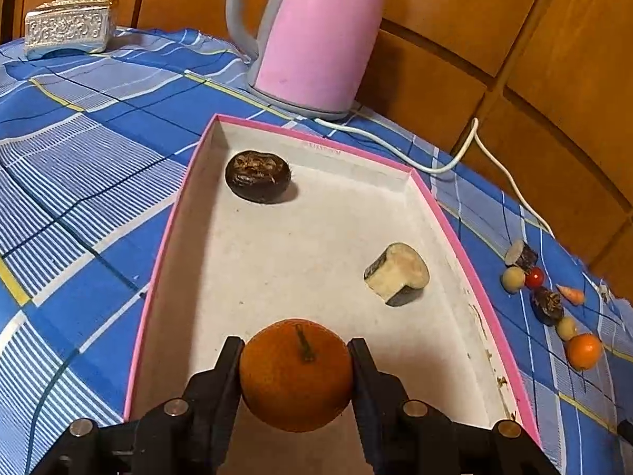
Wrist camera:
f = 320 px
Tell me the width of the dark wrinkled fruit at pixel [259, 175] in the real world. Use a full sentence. A gripper closing on the dark wrinkled fruit at pixel [259, 175] needs an opening of about 0.044 metres.
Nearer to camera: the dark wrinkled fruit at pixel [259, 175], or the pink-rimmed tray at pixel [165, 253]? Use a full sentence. Comparing how far the dark wrinkled fruit at pixel [259, 175] and the pink-rimmed tray at pixel [165, 253] are from the camera, the nearer is the pink-rimmed tray.
